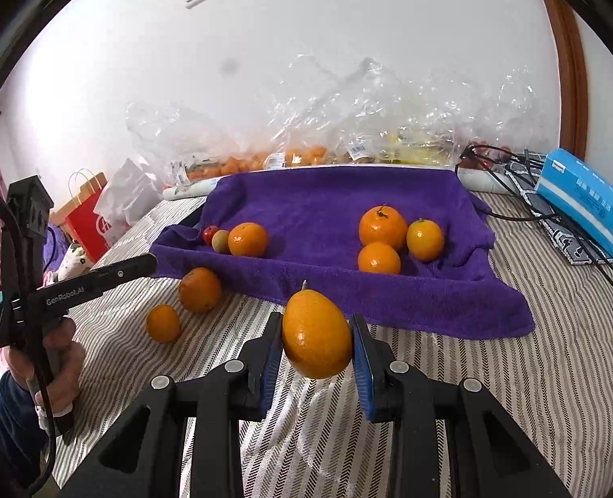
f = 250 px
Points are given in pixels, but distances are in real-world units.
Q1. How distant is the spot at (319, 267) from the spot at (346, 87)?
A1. 391 mm

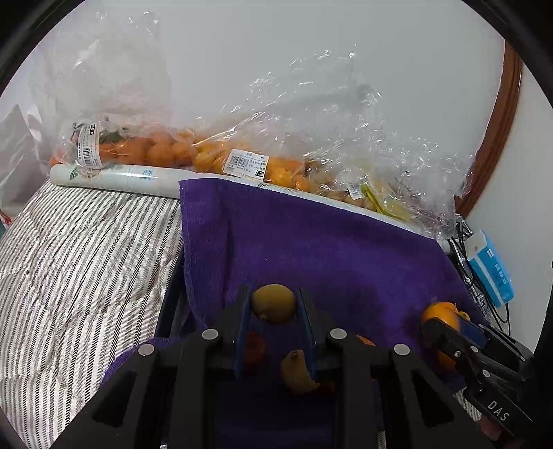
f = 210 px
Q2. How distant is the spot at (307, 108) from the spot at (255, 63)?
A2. 107 mm

